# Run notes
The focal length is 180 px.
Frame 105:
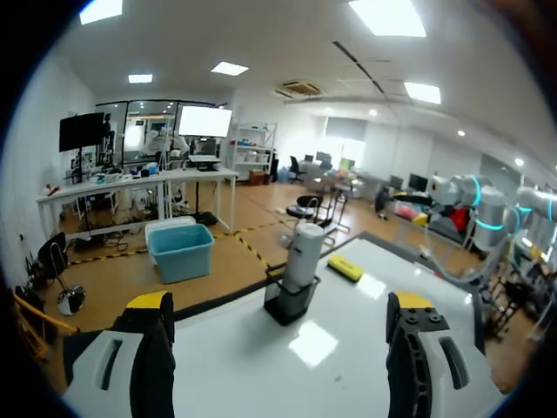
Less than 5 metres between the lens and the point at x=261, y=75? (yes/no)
yes

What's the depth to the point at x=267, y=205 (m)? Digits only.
3.40

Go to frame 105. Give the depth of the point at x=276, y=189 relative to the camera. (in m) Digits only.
4.58

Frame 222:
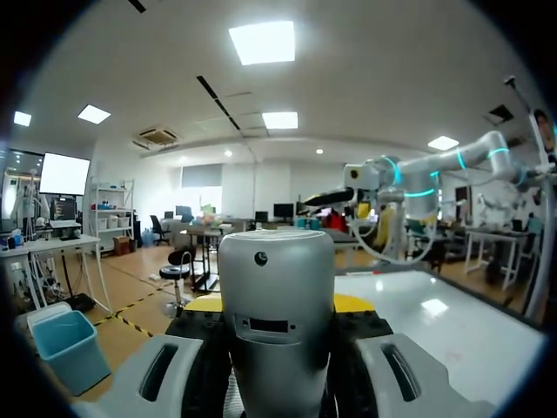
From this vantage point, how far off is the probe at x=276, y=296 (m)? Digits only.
0.06

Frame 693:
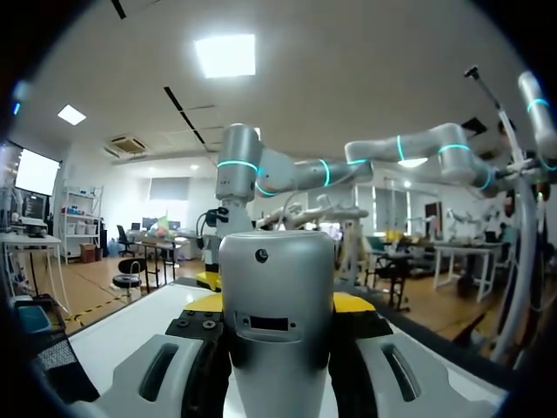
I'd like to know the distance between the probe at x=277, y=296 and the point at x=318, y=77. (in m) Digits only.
2.28

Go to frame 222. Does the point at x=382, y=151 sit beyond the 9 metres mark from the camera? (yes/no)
no

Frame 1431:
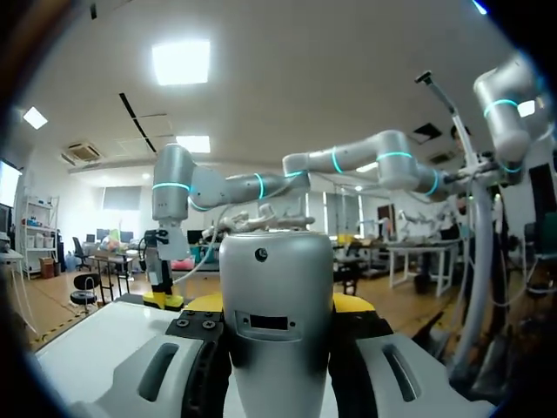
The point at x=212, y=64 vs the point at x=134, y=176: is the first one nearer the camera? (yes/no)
yes

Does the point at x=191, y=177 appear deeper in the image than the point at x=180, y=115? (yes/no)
no

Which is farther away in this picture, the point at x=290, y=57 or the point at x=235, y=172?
point at x=235, y=172

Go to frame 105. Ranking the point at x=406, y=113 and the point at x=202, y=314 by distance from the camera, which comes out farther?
point at x=406, y=113

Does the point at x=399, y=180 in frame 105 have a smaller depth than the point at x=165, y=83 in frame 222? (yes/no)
no

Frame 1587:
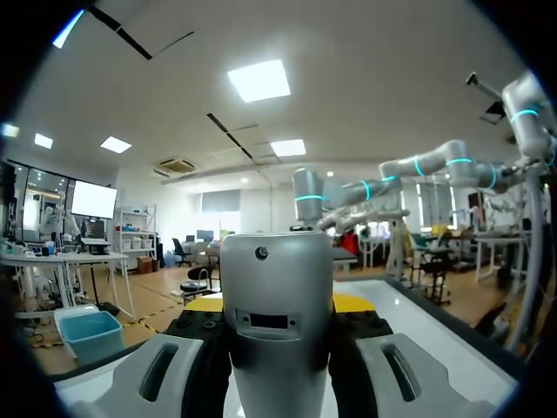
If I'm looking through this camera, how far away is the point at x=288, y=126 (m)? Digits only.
2.72

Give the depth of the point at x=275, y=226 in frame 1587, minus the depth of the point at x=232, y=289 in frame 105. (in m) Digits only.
3.93

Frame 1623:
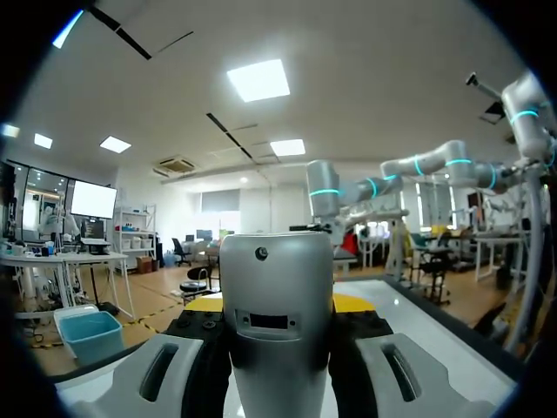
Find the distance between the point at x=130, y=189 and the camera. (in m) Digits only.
3.60

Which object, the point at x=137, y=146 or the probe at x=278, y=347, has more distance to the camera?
point at x=137, y=146

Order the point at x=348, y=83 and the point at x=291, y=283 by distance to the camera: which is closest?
point at x=291, y=283

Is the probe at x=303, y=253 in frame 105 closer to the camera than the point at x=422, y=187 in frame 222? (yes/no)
yes

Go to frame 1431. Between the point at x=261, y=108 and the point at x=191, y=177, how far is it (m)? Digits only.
2.18

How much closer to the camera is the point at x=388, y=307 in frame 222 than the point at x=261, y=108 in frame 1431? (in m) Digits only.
1.81

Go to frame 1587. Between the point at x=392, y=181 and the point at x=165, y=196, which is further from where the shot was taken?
point at x=165, y=196

